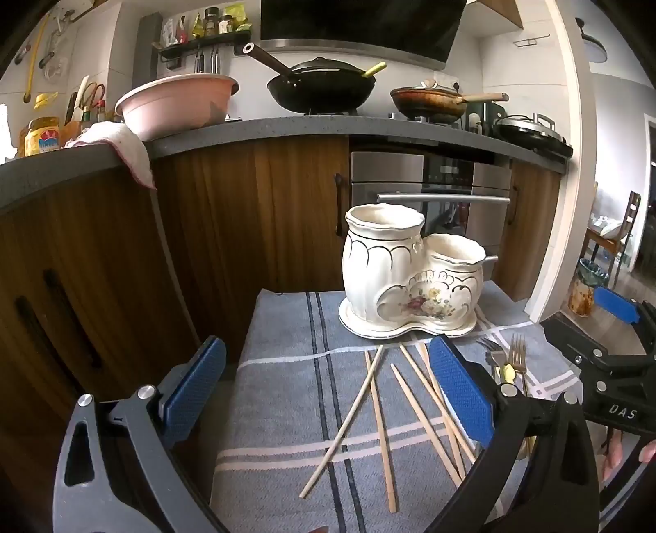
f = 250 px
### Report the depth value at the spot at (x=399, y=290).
~251 millimetres

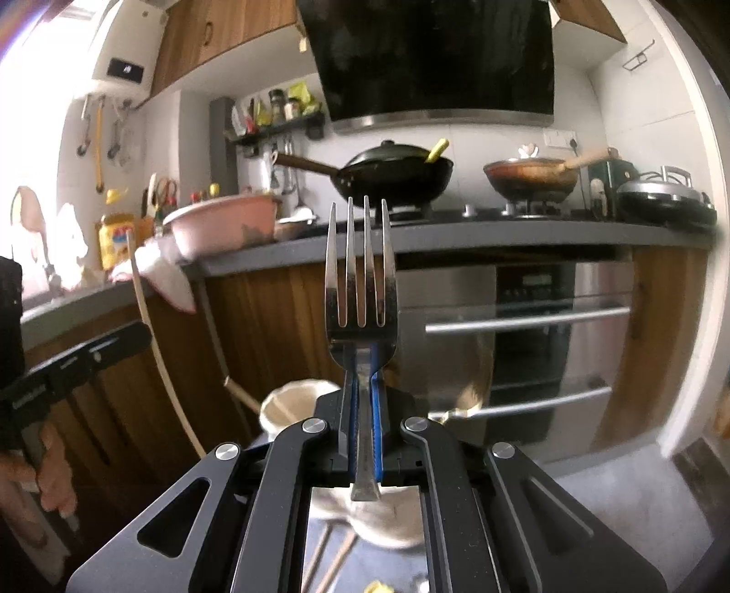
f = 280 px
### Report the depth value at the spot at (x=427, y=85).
~775 millimetres

